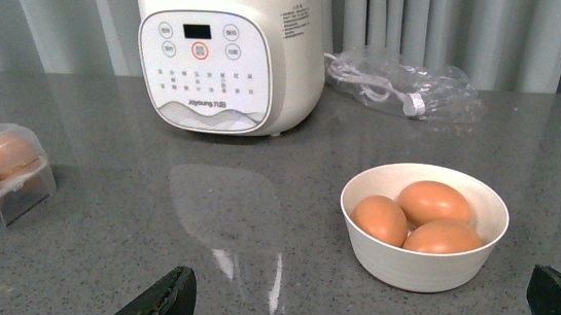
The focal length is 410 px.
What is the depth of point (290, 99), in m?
0.466
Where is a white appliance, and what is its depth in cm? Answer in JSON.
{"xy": [232, 55], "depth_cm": 42.1}
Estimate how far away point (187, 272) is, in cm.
9.8
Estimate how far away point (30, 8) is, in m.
0.720
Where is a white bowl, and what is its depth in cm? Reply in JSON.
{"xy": [413, 271], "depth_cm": 26.3}
